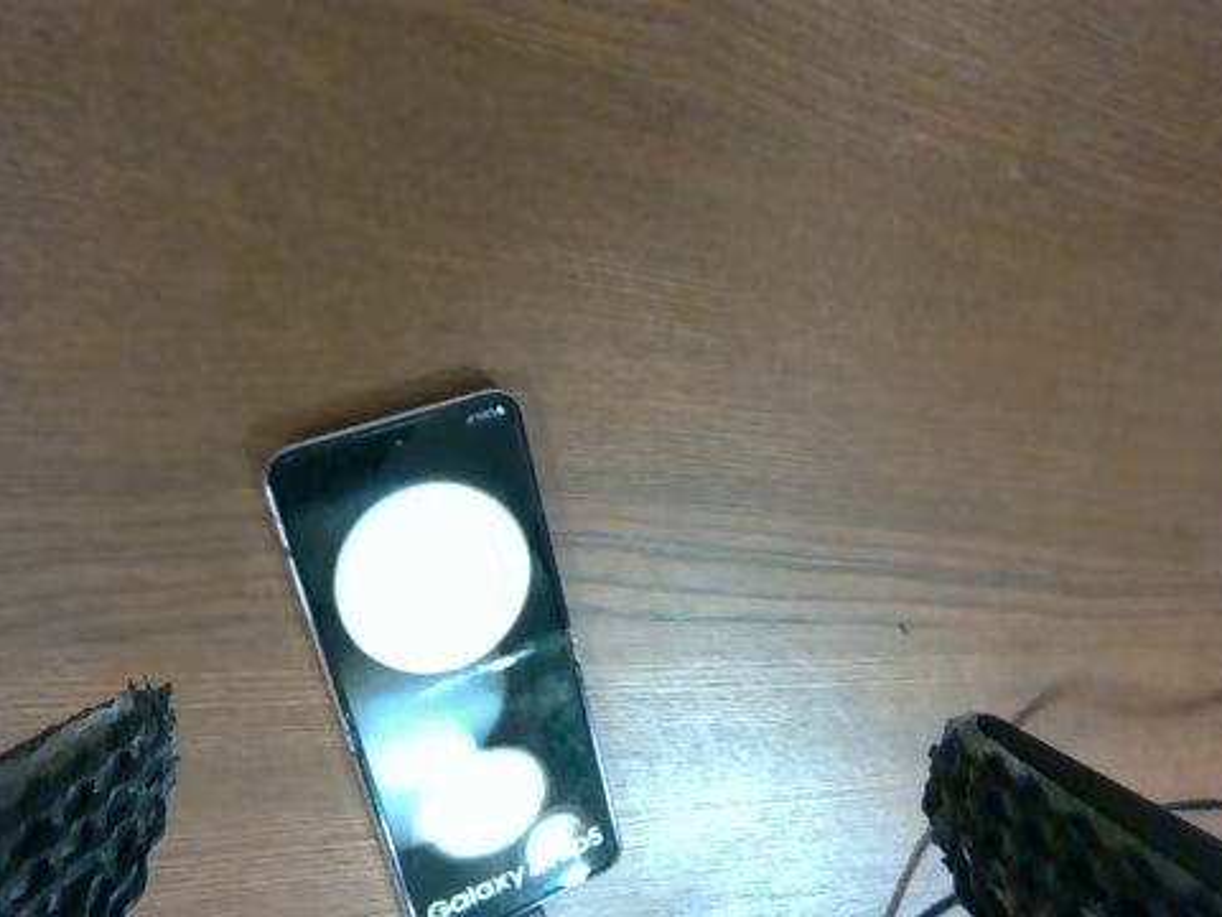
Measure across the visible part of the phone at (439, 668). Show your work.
Physical span: about 7.0 cm
Edges: (335, 698), (567, 632)
Span in the image = sqrt((567 - 335)^2 + (698 - 632)^2) = 241 px
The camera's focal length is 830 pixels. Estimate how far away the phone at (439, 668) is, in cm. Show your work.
Distance from the camera = focal length * physical span / span in the image = 830 * 7.0 / 241 = 24.1 cm
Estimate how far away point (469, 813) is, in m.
0.252
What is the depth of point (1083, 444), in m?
0.338
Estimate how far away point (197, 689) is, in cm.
22.2
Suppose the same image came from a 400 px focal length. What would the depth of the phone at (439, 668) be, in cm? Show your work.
Distance from the camera = focal length * physical span / span in the image = 400 * 7.0 / 241 = 11.6 cm
